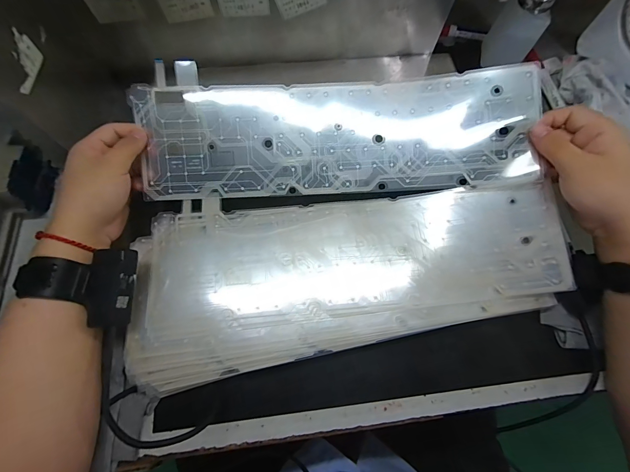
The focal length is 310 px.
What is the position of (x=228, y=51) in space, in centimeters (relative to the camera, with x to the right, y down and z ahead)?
(-12.2, -25.9, 43.3)

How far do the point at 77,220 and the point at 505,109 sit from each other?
439 millimetres

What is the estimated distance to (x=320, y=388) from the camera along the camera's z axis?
316 mm

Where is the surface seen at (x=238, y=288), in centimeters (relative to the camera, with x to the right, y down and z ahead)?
(-8.0, 5.5, 32.1)

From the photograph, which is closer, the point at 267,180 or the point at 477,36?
the point at 267,180

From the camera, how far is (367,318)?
312mm

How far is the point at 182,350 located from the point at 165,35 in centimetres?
39.1

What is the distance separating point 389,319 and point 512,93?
26.8 centimetres

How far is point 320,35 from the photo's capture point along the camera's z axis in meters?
0.433

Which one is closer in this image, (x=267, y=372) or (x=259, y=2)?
(x=267, y=372)

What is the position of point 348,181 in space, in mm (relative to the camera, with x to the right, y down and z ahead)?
(38, -62, 353)

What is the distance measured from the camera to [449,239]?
0.340 metres

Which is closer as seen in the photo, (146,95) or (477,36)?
(146,95)

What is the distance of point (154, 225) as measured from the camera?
345 millimetres

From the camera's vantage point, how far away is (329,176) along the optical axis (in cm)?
35.4

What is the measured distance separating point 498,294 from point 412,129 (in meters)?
0.201

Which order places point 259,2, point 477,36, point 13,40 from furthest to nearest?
point 477,36 → point 259,2 → point 13,40

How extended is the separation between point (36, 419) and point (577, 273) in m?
0.511

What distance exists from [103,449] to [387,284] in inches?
12.19

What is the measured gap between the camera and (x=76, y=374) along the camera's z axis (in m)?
0.277

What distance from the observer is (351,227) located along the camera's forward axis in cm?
34.5

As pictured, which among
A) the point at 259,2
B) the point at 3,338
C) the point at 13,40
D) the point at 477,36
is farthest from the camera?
the point at 477,36

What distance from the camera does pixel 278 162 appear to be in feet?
1.163
